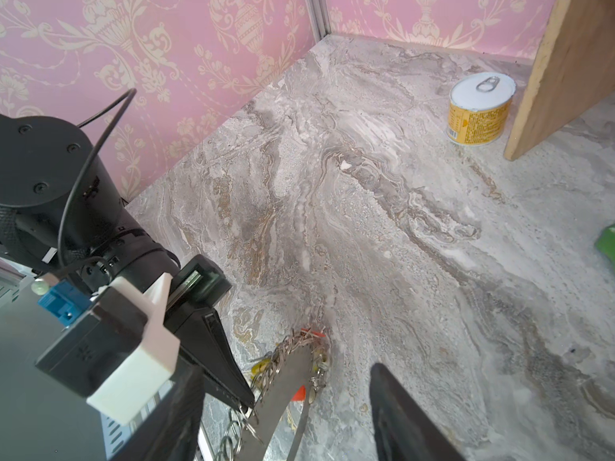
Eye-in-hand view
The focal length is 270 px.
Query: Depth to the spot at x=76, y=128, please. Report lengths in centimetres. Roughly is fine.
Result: 15 centimetres
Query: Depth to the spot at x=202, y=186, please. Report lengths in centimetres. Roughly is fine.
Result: 57 centimetres
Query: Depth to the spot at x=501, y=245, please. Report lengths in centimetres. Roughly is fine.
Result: 34 centimetres
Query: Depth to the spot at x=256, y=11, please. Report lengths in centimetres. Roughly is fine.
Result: 67 centimetres
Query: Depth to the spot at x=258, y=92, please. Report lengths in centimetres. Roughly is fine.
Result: 78 centimetres
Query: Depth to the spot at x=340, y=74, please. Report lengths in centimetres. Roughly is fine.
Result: 63 centimetres
